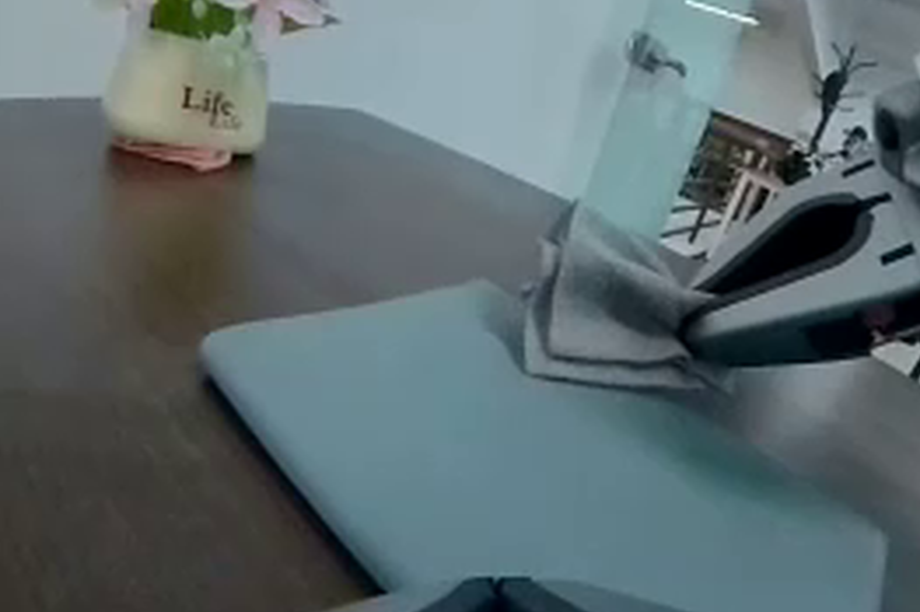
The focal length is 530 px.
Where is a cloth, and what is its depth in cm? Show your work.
Location: (610, 299)
Opposite edges: (620, 384), (641, 239)
Size in the image = √((641 - 620)² + (384 - 239)²) = 147 px
True size ≈ 6.6 cm
Depth = focal length × true size / size in the image = 530 × 6.6 / 147 = 23.8 cm
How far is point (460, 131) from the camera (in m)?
0.959
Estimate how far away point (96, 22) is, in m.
0.424
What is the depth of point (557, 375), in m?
0.218
